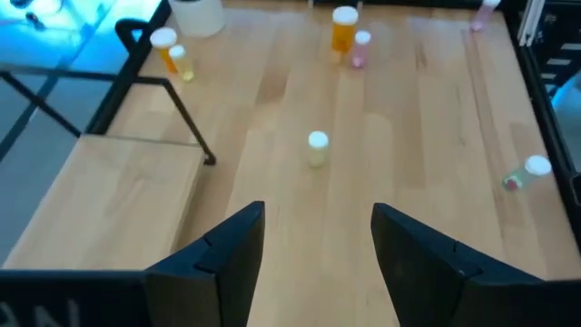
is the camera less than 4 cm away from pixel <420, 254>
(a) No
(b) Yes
a

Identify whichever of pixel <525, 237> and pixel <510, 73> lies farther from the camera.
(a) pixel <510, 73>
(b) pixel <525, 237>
a

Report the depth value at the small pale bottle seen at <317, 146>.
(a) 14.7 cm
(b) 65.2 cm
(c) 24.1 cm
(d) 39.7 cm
d

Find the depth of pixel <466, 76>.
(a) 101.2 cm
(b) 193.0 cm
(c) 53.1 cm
c

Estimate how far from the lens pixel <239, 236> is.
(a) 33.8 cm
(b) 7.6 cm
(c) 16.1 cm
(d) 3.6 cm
b

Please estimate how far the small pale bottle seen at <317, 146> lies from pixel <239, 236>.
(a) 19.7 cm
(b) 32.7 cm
b

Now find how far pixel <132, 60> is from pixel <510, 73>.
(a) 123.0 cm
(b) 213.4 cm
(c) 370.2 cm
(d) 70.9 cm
d

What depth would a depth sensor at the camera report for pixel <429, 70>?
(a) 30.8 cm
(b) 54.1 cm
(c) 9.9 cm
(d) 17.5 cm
b

